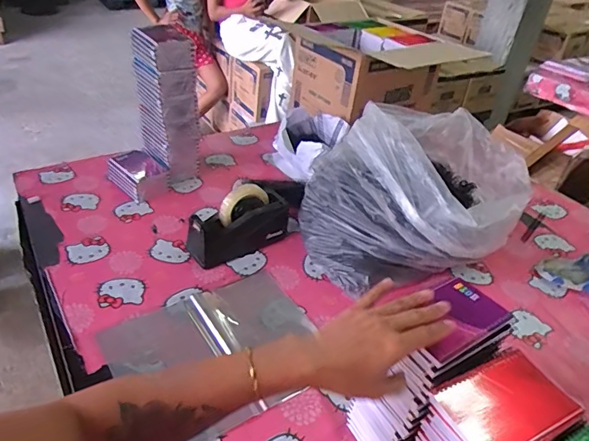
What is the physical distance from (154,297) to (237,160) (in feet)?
1.96

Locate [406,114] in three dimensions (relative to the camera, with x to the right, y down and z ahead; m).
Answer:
(0.235, -0.224, 1.005)

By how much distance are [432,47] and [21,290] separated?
184.9 centimetres

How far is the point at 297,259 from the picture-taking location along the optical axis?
97.9cm

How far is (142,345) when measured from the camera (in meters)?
0.76

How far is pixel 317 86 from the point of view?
136.0 cm

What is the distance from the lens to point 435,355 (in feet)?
1.65

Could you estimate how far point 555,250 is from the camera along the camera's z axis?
1102mm

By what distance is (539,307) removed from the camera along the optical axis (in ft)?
3.08

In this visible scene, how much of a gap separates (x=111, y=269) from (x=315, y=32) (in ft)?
3.33

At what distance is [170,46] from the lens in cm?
101.9

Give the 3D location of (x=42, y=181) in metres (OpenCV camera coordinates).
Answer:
(-0.630, -0.098, 1.127)

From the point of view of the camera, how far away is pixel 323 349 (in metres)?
0.45

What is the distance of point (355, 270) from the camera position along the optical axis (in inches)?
35.69

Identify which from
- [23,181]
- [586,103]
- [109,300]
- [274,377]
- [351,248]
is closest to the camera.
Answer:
[274,377]

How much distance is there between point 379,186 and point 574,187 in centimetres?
212.7

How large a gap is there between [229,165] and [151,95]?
0.34m

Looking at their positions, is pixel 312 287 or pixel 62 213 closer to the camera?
pixel 312 287

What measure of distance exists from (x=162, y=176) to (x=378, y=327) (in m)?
0.76

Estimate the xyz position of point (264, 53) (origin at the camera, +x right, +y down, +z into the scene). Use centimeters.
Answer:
(-17.4, -94.5, 263.0)

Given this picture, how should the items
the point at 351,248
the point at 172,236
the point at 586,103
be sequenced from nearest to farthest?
the point at 351,248
the point at 172,236
the point at 586,103

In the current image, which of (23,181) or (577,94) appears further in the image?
(577,94)

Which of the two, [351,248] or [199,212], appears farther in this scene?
[199,212]
